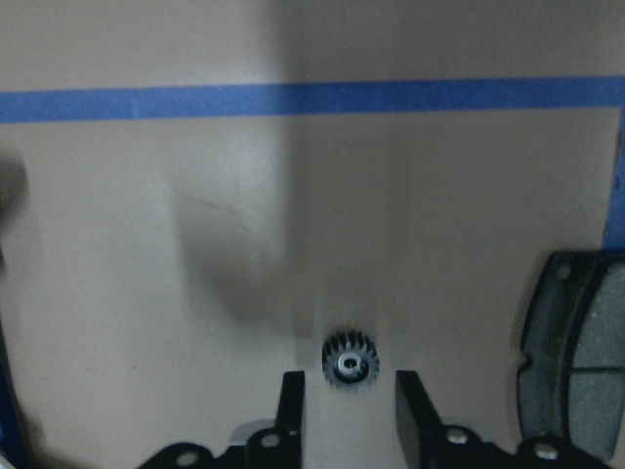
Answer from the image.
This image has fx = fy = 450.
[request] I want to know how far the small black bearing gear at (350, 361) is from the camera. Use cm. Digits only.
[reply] 18.4
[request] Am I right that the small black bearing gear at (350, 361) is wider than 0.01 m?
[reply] Yep
